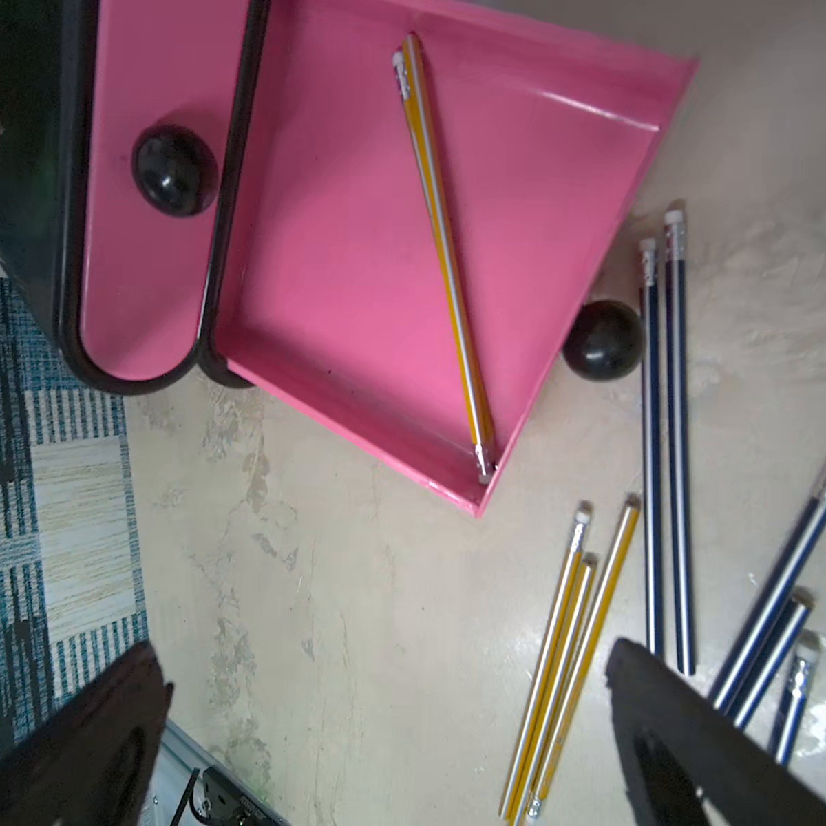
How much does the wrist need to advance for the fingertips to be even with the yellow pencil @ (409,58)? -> 19.0 centimeters
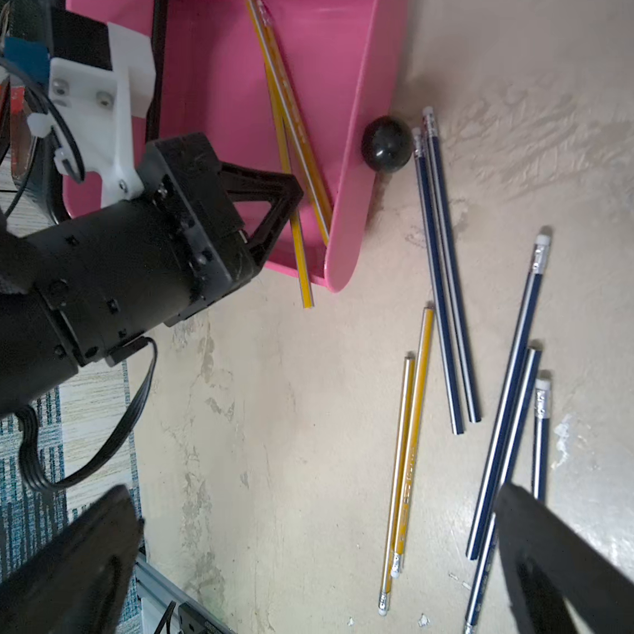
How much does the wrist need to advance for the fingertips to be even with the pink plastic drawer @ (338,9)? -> 25.3 centimeters
